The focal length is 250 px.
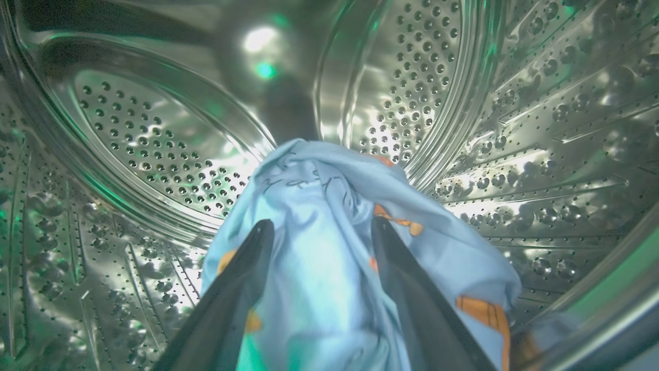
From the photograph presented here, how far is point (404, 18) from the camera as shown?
0.27m
